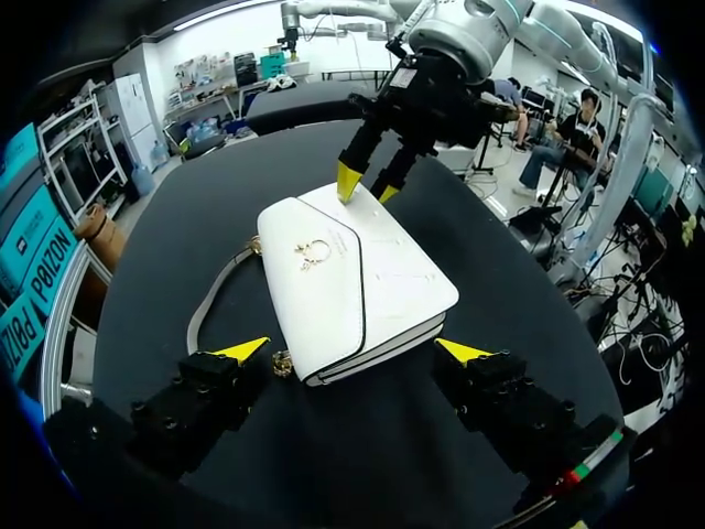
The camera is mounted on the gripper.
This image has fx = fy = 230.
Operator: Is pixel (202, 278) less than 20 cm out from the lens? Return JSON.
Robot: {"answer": false}
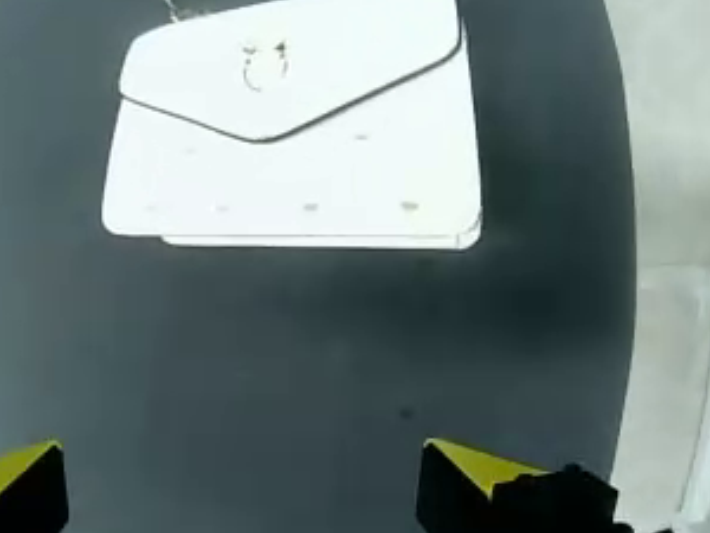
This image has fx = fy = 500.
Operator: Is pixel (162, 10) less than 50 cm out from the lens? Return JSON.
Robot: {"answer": true}
